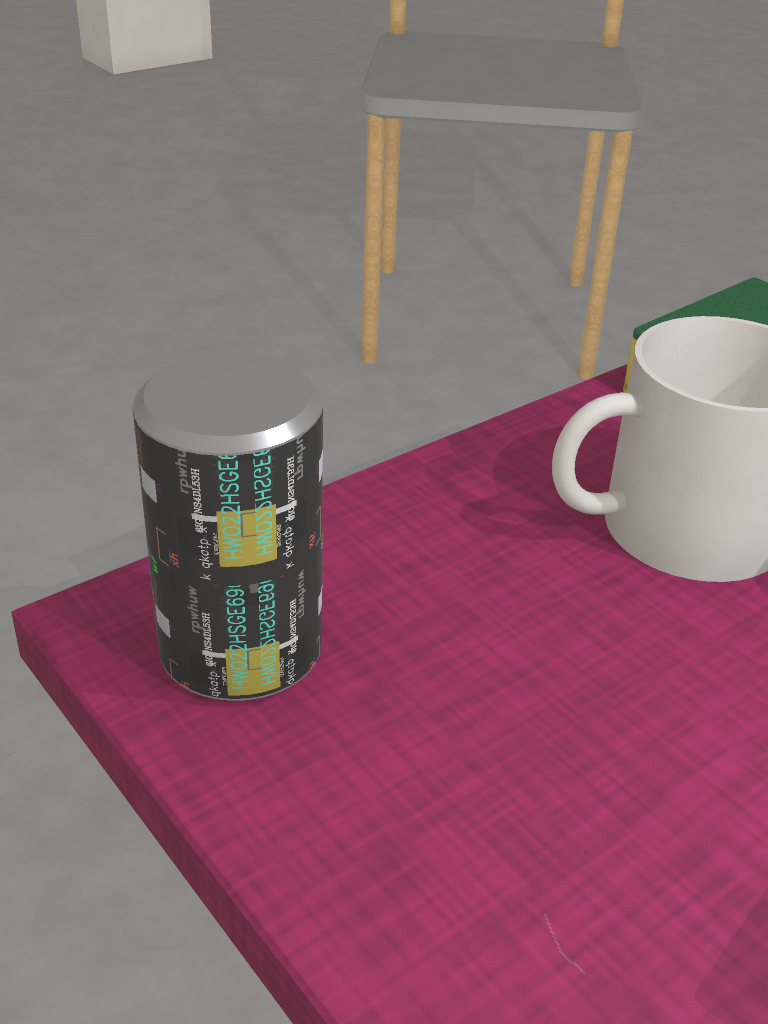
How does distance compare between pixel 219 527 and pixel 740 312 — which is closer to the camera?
pixel 219 527

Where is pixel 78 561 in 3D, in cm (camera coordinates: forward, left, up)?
(156.9, 41.3, -6.7)

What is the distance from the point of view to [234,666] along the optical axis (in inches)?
17.19

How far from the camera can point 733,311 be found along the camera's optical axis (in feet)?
2.146

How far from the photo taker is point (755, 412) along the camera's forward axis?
470mm

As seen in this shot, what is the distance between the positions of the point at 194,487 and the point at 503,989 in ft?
0.616

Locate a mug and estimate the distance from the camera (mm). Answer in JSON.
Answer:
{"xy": [685, 451], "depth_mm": 490}

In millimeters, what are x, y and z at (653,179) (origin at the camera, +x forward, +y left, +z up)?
(2837, -659, 813)

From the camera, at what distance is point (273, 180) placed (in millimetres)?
2744

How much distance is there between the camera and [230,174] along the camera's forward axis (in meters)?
2.766

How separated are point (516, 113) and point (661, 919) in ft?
5.141

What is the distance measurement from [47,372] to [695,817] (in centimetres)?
174.1

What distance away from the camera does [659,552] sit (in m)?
0.523

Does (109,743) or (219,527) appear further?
(109,743)

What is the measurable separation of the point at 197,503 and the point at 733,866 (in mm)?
221

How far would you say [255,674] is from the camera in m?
0.441

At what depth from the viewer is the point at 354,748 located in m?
0.435

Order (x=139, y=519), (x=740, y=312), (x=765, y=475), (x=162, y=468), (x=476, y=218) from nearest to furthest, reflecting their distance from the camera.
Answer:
(x=162, y=468) < (x=765, y=475) < (x=740, y=312) < (x=139, y=519) < (x=476, y=218)
